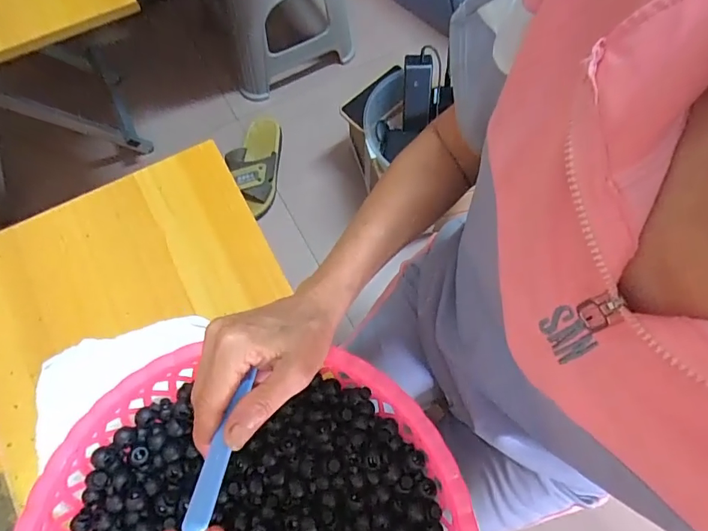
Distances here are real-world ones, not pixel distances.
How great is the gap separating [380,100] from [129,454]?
715mm

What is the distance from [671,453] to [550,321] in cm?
8.7

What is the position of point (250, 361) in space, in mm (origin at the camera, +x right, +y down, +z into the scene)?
(-63, 58, 279)

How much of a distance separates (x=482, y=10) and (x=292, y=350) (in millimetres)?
265

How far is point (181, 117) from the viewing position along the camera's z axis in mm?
1099

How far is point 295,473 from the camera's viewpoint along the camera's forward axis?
351 mm

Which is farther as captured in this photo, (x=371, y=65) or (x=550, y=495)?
(x=371, y=65)

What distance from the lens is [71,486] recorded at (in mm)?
332

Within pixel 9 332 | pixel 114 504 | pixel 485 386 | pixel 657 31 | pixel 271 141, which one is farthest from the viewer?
pixel 271 141

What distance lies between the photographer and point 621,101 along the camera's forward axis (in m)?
0.196

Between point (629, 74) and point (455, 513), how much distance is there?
288 millimetres

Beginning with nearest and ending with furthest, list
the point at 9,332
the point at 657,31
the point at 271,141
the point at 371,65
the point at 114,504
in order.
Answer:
the point at 657,31 < the point at 114,504 < the point at 9,332 < the point at 271,141 < the point at 371,65

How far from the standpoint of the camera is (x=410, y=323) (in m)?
0.552

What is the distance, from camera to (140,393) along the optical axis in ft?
1.133

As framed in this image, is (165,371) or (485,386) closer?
(165,371)

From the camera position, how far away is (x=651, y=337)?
7.98 inches

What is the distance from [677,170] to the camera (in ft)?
0.619

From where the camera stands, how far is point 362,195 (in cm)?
108.5

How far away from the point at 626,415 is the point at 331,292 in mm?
191

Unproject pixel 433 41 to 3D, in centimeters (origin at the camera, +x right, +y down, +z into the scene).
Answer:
(21.5, -60.9, 124.7)

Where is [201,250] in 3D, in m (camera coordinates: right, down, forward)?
(-0.161, -0.016, 0.485)

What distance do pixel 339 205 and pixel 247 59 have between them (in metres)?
0.456

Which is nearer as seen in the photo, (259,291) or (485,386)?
(485,386)
